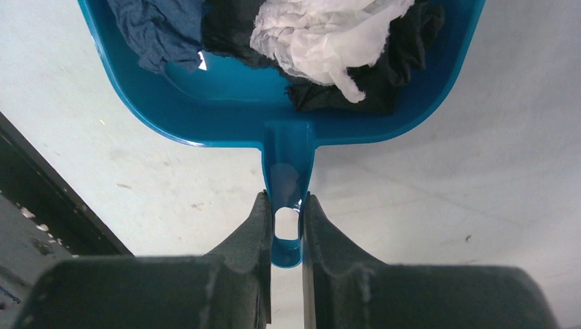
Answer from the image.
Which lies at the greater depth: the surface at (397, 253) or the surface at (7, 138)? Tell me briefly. Farther: the surface at (397, 253)
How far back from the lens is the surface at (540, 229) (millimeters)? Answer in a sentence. The camera is 247 mm from the surface at (540, 229).
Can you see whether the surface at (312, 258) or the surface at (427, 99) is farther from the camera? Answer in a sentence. My answer is the surface at (427, 99).
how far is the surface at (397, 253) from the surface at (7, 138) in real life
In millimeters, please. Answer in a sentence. It's about 258 mm.
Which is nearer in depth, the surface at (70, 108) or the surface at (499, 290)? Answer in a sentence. The closer one is the surface at (499, 290).
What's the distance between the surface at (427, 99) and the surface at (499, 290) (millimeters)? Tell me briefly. Looks like 86 mm.
